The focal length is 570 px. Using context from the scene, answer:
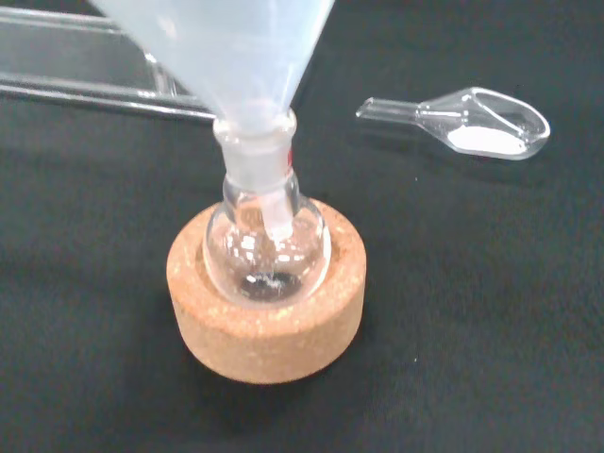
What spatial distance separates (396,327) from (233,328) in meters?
0.07

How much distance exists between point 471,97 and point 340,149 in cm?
7.7

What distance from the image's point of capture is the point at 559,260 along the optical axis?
0.874 feet

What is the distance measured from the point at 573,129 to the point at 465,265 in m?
0.14

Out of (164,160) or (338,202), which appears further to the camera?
(164,160)

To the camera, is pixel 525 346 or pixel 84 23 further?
pixel 84 23

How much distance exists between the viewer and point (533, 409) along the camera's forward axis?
0.695ft

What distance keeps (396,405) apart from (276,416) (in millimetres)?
44

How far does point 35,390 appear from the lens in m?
0.22

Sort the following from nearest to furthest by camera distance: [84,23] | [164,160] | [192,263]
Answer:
[192,263] < [164,160] < [84,23]

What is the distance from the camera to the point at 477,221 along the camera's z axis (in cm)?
28.6

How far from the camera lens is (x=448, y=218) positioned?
287mm

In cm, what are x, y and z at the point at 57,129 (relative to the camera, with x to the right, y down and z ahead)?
(-14.6, -5.8, 34.3)

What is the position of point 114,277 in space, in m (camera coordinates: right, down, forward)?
(-0.085, 0.023, 0.258)

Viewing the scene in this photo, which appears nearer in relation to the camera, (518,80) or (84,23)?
(518,80)

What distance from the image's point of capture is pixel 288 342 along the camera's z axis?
20.3cm

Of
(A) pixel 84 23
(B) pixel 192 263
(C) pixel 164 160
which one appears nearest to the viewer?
(B) pixel 192 263

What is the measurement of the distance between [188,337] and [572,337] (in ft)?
0.50

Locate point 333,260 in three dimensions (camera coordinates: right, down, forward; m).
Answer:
(0.011, 0.013, 0.225)

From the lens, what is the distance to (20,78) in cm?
38.2

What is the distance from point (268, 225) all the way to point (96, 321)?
0.09 m

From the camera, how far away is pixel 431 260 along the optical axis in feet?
0.87

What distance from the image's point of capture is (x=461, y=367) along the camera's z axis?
0.23 metres
